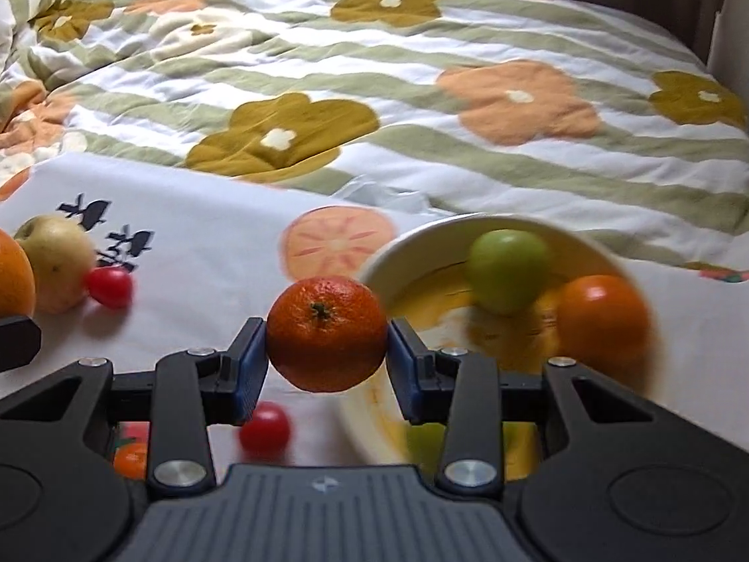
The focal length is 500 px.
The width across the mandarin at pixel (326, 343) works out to 32mm.
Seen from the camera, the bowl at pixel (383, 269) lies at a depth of 302mm.
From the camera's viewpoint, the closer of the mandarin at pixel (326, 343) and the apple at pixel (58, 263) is the mandarin.
